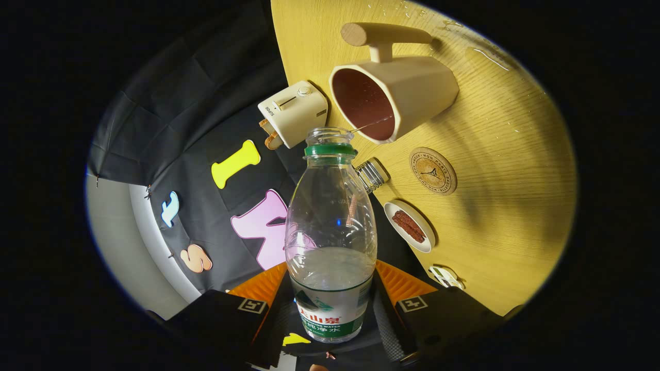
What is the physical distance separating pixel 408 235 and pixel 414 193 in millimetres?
185

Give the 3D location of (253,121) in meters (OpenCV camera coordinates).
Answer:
(-0.412, -0.409, 0.713)

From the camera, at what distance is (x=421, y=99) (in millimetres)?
86

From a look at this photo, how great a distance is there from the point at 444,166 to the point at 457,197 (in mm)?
63

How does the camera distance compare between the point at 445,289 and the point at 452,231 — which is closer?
the point at 445,289

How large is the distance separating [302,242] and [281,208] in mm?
607

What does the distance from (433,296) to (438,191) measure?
22.4cm

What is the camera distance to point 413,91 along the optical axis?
0.262 ft

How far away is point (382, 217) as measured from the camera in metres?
0.65

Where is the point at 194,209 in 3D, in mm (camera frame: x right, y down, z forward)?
(-779, 111, 689)

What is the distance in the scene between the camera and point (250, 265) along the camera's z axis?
2.134ft

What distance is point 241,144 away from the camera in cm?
70.2

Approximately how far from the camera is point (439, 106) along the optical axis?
0.10m

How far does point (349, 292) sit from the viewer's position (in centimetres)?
8.5

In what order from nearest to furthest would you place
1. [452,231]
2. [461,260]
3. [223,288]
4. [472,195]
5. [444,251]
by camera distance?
[472,195]
[452,231]
[461,260]
[444,251]
[223,288]

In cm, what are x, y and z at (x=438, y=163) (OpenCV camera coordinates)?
(14.1, -4.7, 20.0)

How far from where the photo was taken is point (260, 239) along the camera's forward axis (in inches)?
25.76

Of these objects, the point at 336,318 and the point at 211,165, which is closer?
the point at 336,318

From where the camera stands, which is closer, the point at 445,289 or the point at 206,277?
the point at 445,289

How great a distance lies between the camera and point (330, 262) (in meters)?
0.09

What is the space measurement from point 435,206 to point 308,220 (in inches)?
11.15

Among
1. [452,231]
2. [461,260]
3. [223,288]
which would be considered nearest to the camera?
[452,231]

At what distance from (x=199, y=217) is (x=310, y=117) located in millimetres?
828
